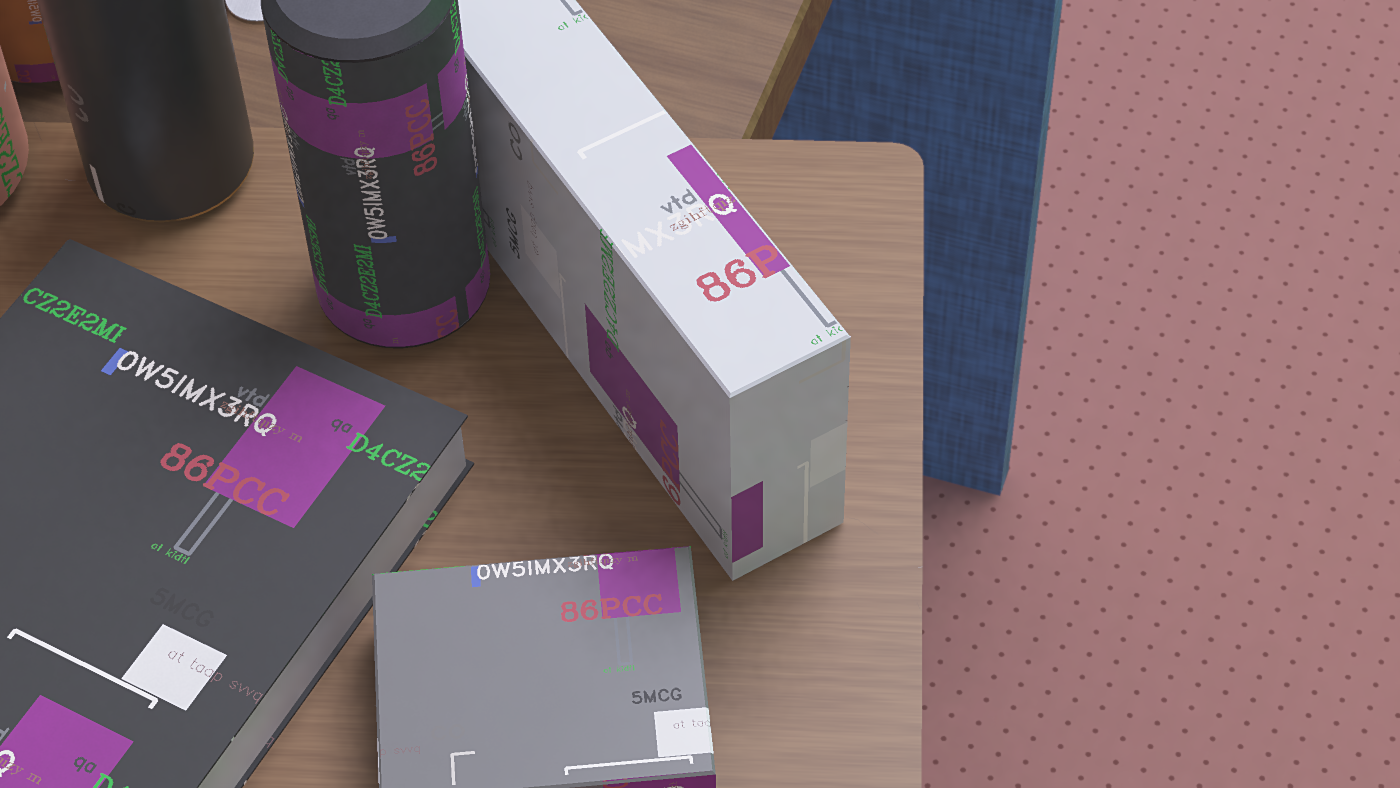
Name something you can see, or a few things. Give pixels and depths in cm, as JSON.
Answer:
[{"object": "box", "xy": [657, 283], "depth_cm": 79.5}]

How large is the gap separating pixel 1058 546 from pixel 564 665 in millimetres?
1069

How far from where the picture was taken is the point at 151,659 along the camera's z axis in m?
0.80

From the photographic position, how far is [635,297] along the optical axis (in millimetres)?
806

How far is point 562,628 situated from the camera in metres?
0.80

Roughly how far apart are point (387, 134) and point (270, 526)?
0.374 ft

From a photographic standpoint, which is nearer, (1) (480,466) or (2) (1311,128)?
(1) (480,466)

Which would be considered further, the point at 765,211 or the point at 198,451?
the point at 765,211

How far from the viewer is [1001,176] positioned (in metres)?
1.62

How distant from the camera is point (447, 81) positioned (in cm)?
81.5

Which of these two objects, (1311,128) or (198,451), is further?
(1311,128)

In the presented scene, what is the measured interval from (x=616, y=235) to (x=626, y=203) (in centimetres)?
1.2

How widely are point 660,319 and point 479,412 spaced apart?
105 millimetres

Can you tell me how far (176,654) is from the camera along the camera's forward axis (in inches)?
31.63

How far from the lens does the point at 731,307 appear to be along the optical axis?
0.79m

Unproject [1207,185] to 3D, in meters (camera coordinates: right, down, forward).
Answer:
(0.342, -0.141, 2.005)

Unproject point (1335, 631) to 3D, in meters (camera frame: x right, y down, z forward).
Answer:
(0.384, 0.143, 1.793)

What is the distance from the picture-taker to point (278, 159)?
941mm
